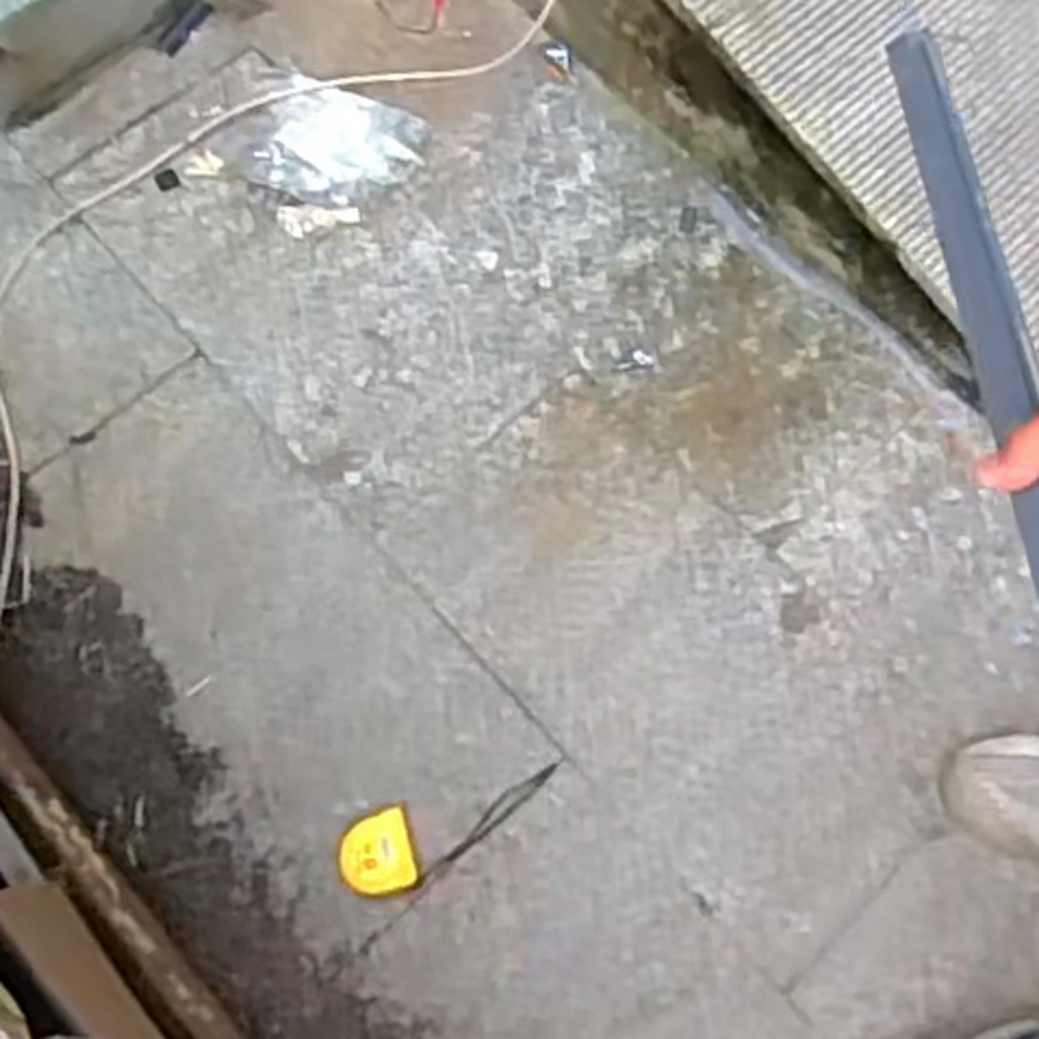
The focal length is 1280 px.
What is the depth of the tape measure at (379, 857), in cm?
118.4
